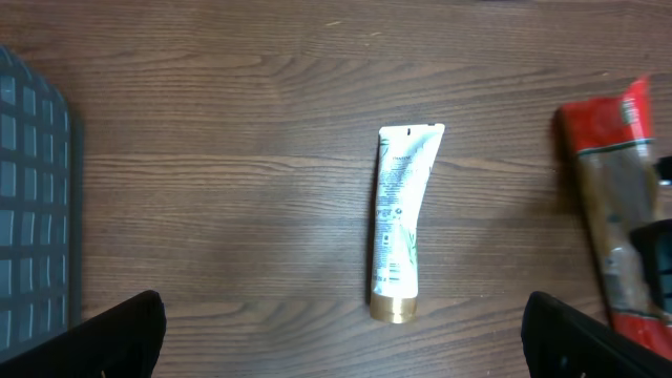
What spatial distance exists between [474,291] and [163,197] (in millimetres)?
367

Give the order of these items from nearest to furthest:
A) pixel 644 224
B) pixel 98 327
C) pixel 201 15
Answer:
pixel 98 327 → pixel 644 224 → pixel 201 15

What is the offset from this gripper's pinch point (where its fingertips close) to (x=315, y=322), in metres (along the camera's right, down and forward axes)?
(-0.024, 0.112, 0.278)

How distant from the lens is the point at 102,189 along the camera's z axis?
370 mm

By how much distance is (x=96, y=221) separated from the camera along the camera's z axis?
0.366 m

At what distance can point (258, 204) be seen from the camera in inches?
15.09

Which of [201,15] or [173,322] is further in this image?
[201,15]

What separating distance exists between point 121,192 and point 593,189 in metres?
0.530

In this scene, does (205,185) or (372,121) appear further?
(372,121)

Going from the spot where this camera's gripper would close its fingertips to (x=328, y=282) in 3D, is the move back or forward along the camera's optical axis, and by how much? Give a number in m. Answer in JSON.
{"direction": "forward", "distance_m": 0.285}

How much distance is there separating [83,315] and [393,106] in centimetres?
41.0

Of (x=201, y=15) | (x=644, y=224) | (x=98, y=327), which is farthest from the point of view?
(x=201, y=15)

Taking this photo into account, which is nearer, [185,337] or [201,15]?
[185,337]

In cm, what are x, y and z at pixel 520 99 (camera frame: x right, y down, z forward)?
(22.9, -11.5, 42.7)

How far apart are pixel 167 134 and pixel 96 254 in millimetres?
149

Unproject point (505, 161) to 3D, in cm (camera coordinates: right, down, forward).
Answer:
(20.4, -3.5, 41.4)

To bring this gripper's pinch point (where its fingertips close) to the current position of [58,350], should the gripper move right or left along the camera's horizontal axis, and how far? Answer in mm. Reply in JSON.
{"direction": "left", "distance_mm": 53}

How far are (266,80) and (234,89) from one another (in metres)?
0.038

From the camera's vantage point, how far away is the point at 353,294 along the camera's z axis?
381 mm

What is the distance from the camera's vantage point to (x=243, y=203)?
0.382 m

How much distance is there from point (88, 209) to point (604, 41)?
26.26 inches

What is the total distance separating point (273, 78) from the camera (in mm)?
402

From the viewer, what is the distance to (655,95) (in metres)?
0.445

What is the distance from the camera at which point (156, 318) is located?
0.093 metres

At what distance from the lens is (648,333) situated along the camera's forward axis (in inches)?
14.26

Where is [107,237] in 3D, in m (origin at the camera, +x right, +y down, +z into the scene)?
(-0.250, 0.052, 0.365)

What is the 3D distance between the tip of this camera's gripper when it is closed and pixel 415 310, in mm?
279
